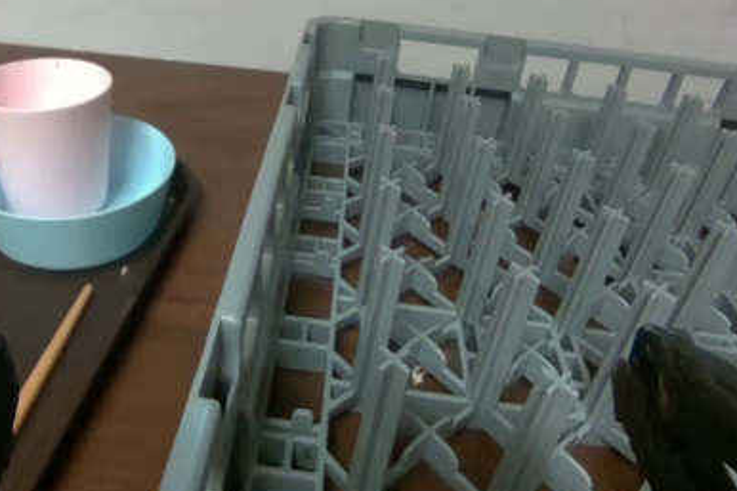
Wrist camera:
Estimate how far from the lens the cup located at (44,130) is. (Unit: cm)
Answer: 31.7cm
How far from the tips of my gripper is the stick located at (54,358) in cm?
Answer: 23.2cm
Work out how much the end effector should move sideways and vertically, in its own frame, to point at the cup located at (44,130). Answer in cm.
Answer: 13.6cm left and 4.8cm down
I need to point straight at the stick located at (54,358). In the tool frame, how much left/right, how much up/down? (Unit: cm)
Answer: 11.8cm left and 13.2cm down
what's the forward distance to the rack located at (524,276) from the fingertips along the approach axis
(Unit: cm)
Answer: 12.8cm
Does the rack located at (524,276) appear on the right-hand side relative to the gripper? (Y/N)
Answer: Y
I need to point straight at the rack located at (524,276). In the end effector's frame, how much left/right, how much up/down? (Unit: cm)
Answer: 8.3cm right and 7.0cm down
